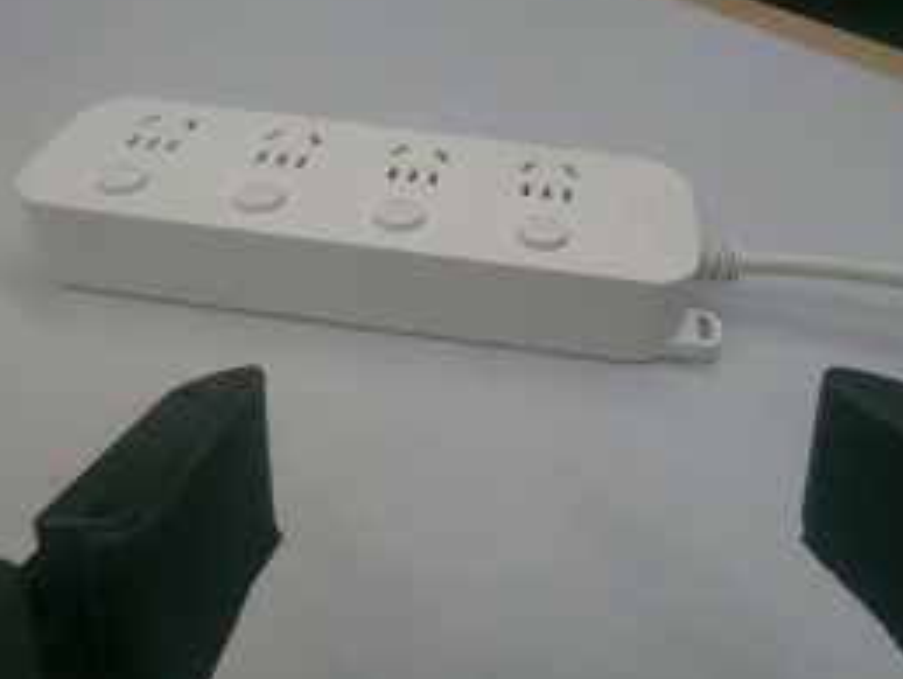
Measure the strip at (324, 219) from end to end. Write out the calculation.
Physical size ≈ 19.8 cm
Endpoints: (18, 179), (698, 268)
Size in the image = √((698 − 18)² + (268 − 179)²) = 686 px
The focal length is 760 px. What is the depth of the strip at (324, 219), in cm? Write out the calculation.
Distance from the camera = focal length × physical size / size in the image = 760 × 19.8 / 686 = 21.9 cm
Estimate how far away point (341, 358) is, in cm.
22.3
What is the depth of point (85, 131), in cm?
24.4
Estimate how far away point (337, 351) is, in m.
0.225
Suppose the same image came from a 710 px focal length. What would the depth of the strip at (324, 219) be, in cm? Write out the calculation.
Distance from the camera = focal length × physical size / size in the image = 710 × 19.8 / 686 = 20.5 cm
